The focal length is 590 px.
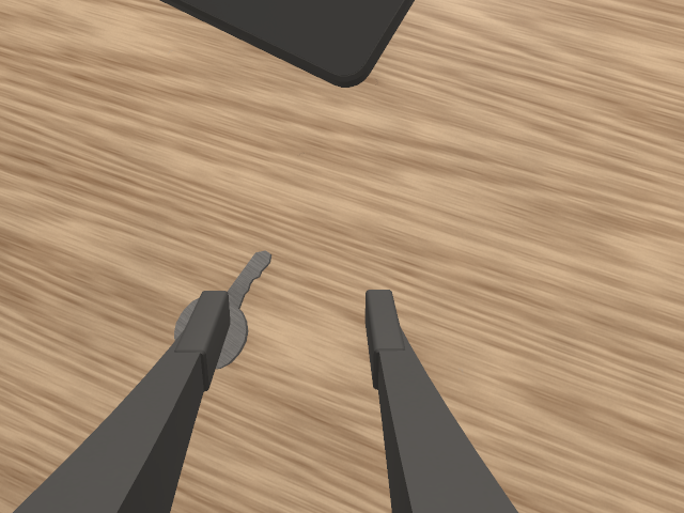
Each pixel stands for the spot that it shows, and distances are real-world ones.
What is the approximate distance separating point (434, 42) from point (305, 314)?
12.4 cm

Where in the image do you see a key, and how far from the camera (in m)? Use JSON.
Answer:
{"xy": [236, 314], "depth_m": 0.226}

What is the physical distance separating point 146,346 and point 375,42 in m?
0.15

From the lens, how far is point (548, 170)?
22.6 cm

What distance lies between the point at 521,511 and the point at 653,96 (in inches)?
6.40

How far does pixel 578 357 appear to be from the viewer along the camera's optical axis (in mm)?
210

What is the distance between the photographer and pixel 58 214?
24.9cm

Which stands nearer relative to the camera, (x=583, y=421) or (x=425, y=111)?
(x=583, y=421)

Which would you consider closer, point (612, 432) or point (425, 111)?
point (612, 432)

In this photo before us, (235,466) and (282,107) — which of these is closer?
(235,466)

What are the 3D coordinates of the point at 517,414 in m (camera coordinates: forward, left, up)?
(0.209, -0.063, -0.056)

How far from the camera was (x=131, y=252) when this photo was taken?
0.790 ft

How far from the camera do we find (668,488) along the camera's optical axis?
0.649 ft

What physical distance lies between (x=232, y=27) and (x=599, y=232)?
0.557ft

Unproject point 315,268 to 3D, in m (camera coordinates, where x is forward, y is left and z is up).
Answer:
(0.229, 0.010, -0.005)

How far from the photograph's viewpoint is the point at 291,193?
0.778 feet

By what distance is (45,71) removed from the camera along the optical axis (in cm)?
26.5

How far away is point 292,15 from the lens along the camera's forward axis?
0.803 feet
